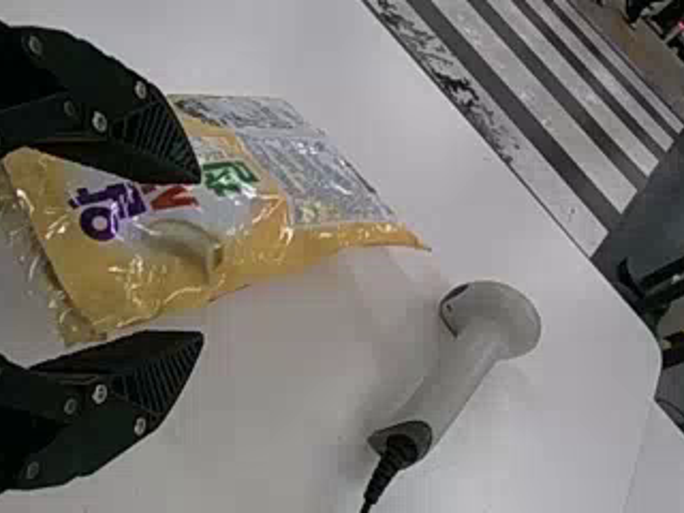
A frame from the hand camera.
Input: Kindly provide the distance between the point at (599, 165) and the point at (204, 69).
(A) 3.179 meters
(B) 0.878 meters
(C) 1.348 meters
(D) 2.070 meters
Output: A
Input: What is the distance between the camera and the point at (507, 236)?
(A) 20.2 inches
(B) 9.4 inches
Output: A
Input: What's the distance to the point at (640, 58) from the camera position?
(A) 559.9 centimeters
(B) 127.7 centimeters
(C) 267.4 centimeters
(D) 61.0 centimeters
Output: A
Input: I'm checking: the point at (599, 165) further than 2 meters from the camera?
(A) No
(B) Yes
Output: B
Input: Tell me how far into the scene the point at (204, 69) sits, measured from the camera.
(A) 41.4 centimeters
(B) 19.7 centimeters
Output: A
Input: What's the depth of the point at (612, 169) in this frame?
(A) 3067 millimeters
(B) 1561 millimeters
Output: A
